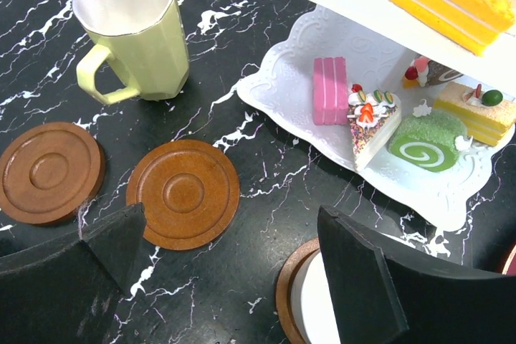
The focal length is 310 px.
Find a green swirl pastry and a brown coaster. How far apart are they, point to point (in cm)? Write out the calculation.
Green swirl pastry: at (422, 143), depth ≈ 27.8 cm
Brown coaster: at (184, 184), depth ≈ 30.4 cm
Gap across the image ≈ 22.2 cm
Depth gap = 30.4 - 27.8 = 2.6 cm
Distance = sqrt(gap across the image^2 + depth gap^2) = sqrt(22.2^2 + 2.6^2) = 22.4 cm
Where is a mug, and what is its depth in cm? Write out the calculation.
Location: (158, 72)
Edge pixels: (88, 52), (186, 46)
Size in the image = sqrt((186 - 88)^2 + (52 - 46)^2) = 98 px
Actual size ≈ 8.8 cm
Depth = focal length * actual size / size in the image = 310 * 8.8 / 98 = 27.8 cm
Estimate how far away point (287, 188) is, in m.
0.308
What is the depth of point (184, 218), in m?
0.291
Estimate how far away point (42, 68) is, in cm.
36.9
